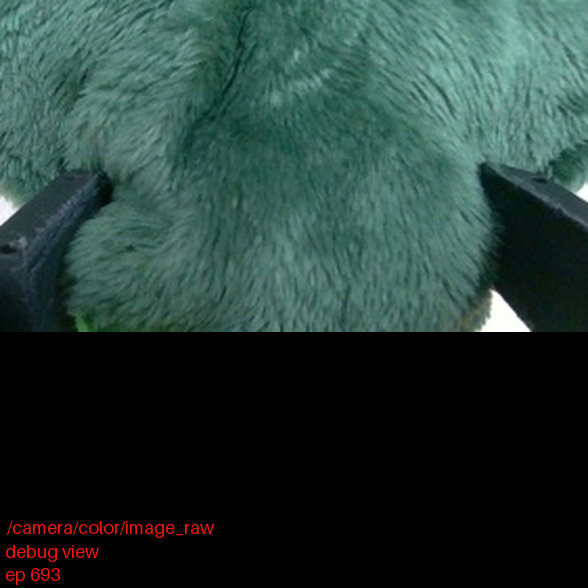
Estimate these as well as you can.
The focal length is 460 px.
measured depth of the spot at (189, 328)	3 inches
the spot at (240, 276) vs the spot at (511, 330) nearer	the spot at (240, 276)
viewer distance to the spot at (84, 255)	3 inches
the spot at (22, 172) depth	4 inches
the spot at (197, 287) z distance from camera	3 inches
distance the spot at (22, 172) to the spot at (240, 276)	2 inches
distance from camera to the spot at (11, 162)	3 inches
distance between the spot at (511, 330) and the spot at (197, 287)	4 inches
